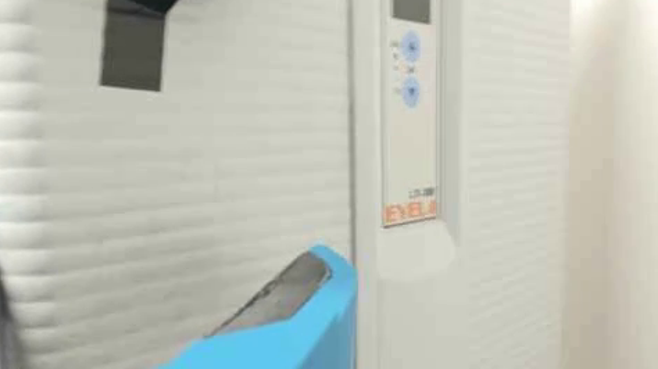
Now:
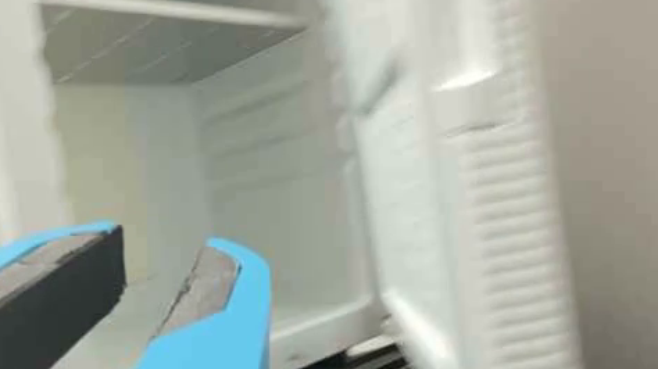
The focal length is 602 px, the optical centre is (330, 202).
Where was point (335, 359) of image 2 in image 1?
out of view
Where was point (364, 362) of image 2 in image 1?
out of view
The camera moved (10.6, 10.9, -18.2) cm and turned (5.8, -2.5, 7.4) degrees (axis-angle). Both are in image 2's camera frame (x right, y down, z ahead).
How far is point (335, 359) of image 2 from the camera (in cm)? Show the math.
Match in image 1: out of view, so can't triangulate
Depth ~ 51.0 cm
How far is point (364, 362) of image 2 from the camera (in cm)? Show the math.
Match in image 1: out of view, so can't triangulate
Depth ~ 50.9 cm
